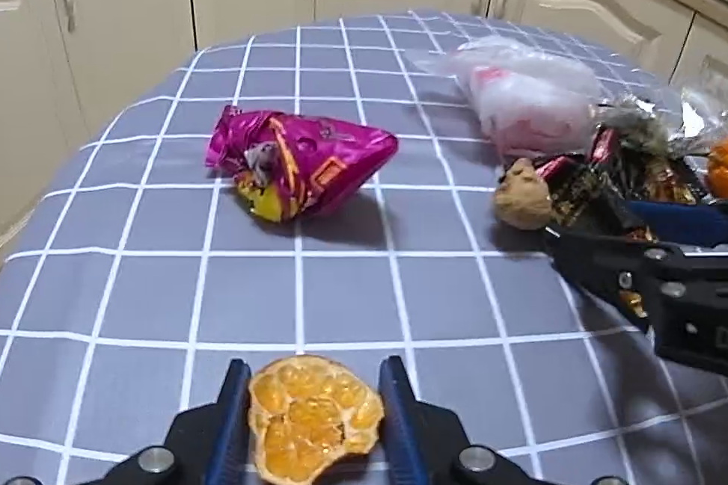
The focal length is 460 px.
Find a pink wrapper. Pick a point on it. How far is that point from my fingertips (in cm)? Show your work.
Where the fingertips would meet: pixel (311, 376), depth ≈ 13.1 cm
Pink wrapper: pixel (298, 165), depth ≈ 15.9 cm
Forward = object depth − fingertip depth = 15.9 − 13.1 = 2.8 cm
Right of the fingertips ≈ -0.5 cm
Down from the fingertips ≈ -6.7 cm
Total distance = √(forward² + right² + down²) = √(2.8² + (-0.5)² + (-6.7)²) = 7.3 cm
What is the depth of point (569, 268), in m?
0.15
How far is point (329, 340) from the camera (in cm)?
14.1
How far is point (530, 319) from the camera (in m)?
0.15
